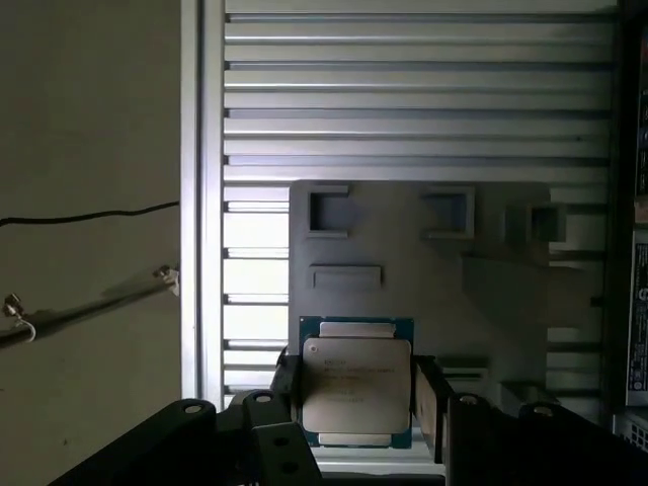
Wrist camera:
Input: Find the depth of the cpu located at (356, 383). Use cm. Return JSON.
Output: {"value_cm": 15.5}
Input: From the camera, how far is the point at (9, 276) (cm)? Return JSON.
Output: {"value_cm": 117.4}
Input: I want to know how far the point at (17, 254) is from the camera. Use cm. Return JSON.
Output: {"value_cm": 117.0}
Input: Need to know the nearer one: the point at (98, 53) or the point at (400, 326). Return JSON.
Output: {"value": "point at (400, 326)"}
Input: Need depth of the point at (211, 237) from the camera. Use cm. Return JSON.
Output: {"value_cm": 34.2}
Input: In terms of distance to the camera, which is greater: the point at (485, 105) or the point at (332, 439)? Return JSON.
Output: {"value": "point at (485, 105)"}
